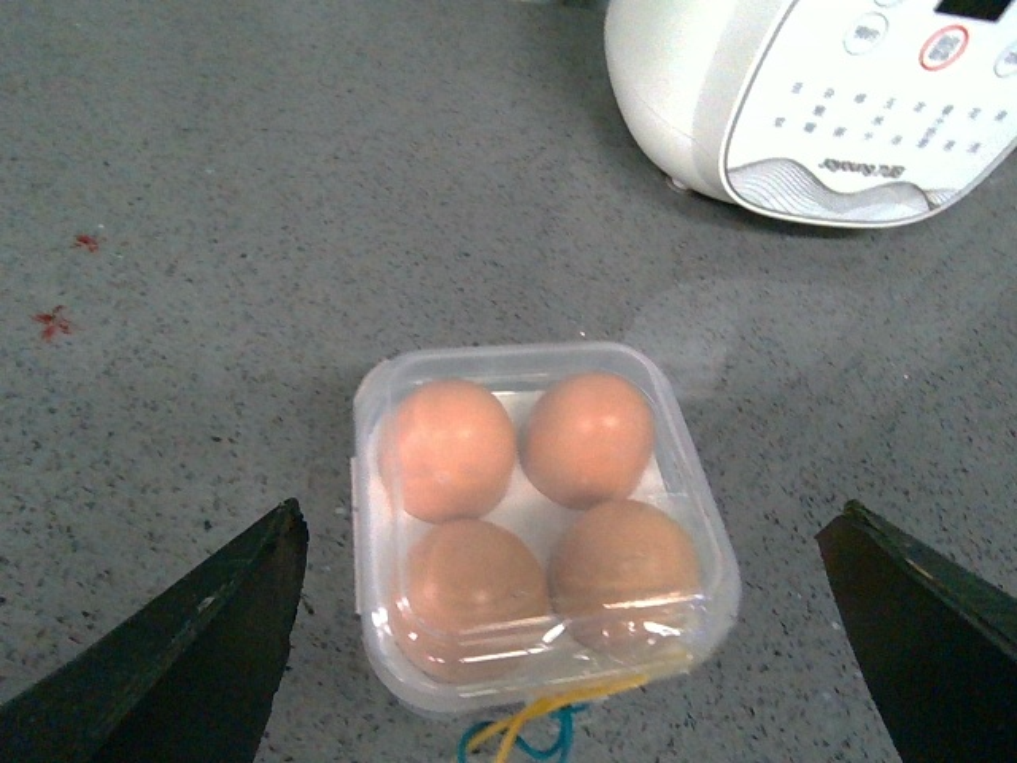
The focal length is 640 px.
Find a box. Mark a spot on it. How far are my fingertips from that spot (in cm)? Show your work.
Where the fingertips would meet: at (562, 524), depth ≈ 10.2 cm
Box: at (450, 666), depth ≈ 15.3 cm
Ahead = object depth - fingertip depth = 15.3 - 10.2 = 5.1 cm
Right of the fingertips ≈ -2.3 cm
Down from the fingertips ≈ 4.6 cm
Straight-line distance = √(ahead² + right² + down²) = √(5.1² + (-2.3)² + 4.6²) = 7.2 cm
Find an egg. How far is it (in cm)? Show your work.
Pixel: (447, 457)
Edges: (439, 380), (453, 517)
Apparent size = √((453 - 439)² + (517 - 380)²) = 138 px
Actual size ≈ 3.9 cm
Depth = focal length · actual size / apparent size = 640 · 3.9 / 138 = 18.1 cm
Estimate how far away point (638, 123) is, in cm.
34.9
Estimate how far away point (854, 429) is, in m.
0.282
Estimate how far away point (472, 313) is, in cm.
28.4
